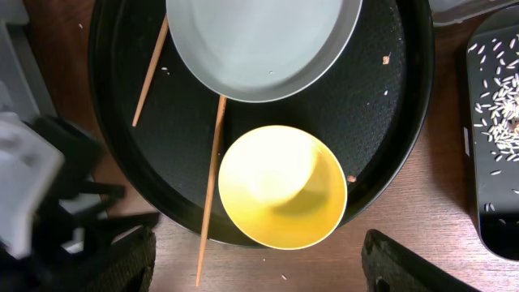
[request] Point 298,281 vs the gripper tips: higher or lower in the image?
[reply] lower
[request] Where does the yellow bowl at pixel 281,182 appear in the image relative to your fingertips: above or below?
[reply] above
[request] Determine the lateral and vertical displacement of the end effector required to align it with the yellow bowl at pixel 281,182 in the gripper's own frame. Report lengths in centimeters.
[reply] right 2.5, then down 8.4
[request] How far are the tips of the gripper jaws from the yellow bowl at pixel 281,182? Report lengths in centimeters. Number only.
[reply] 19.3
